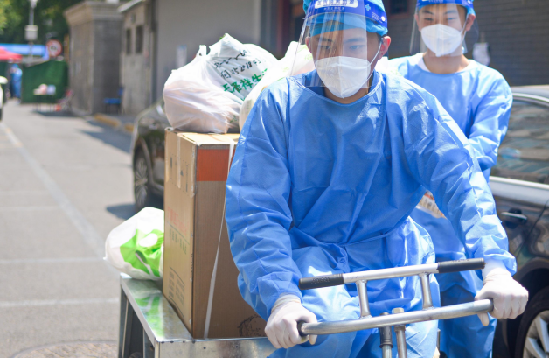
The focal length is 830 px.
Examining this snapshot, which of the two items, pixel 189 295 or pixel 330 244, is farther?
pixel 189 295

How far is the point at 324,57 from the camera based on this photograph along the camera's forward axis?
7.77 feet

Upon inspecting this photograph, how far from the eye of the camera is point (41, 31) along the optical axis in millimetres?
66742

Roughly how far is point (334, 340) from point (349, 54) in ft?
2.63

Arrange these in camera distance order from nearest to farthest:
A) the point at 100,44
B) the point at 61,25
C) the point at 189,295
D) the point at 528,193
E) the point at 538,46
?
1. the point at 189,295
2. the point at 528,193
3. the point at 538,46
4. the point at 100,44
5. the point at 61,25

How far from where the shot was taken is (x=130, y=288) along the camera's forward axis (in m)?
3.46

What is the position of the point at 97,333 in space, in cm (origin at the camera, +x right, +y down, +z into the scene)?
(-116, 101, 555)

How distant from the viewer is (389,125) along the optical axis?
2439mm

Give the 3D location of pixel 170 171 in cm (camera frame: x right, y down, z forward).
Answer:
(-43, -3, 345)

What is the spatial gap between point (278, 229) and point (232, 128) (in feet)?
4.43

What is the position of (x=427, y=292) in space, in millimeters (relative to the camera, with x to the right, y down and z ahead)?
(388, 287, 2092)

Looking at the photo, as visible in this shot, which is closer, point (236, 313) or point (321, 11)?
point (321, 11)

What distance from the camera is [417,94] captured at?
2505 millimetres

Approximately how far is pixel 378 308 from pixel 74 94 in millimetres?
40630

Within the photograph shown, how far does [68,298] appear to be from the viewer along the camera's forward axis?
6.41m

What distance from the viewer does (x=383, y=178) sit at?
2.44 meters

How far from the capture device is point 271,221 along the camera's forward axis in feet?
7.37

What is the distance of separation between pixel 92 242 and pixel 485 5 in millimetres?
6267

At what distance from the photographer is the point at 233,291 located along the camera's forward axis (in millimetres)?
2928

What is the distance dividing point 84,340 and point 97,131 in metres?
21.1

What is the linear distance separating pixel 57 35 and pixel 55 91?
744 inches

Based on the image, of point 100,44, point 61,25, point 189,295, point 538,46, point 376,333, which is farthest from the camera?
point 61,25

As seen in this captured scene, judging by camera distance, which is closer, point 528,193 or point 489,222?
point 489,222
